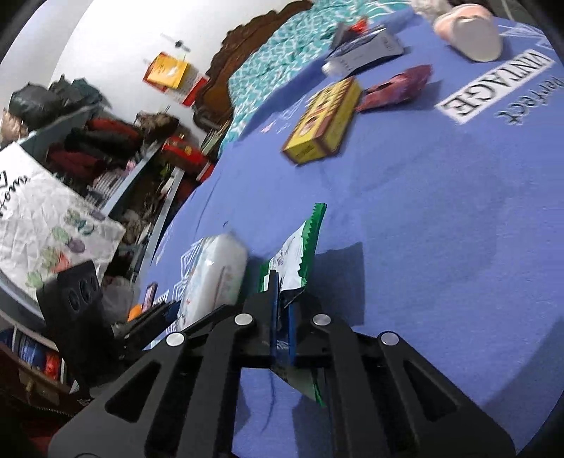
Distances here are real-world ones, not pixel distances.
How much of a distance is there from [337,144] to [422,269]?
5.21 inches

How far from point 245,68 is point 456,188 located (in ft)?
6.725

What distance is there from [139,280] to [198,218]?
786 mm

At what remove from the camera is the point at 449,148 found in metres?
0.097

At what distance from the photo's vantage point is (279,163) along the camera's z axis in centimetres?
27.1

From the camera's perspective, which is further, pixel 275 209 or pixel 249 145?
pixel 249 145

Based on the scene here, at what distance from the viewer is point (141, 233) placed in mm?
1250

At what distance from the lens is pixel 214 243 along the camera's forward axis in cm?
15.7

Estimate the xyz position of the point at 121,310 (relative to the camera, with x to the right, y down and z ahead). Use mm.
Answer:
(-733, 384, 740)

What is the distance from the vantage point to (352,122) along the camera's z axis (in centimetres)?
19.1

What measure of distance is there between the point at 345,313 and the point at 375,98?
175 millimetres

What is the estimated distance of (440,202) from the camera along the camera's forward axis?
3.60 inches

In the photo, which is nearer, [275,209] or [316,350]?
[316,350]

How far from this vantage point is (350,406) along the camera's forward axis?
0.039m

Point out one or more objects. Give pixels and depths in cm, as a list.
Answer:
- cluttered shelf (105, 148): 122.9 cm

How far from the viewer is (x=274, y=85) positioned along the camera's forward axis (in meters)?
0.817

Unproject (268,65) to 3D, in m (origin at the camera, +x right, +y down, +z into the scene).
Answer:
(-0.095, -1.169, 1.257)

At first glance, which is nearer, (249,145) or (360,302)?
(360,302)
